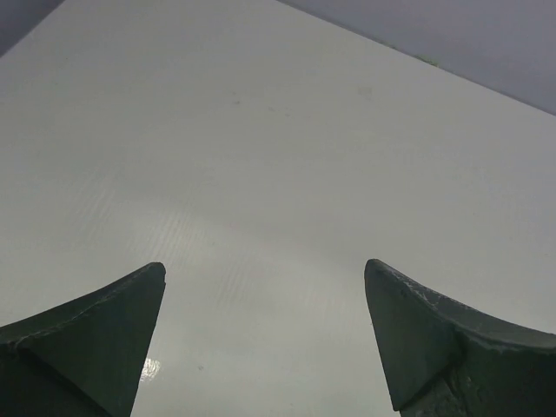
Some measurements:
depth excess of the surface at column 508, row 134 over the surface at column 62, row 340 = 40 cm
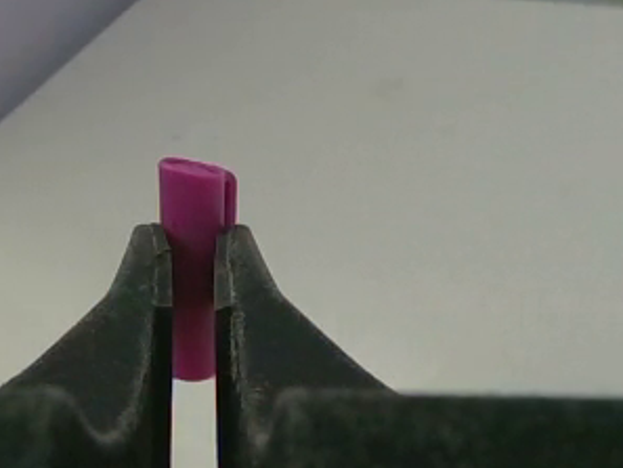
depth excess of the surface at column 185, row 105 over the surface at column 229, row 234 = 55 cm
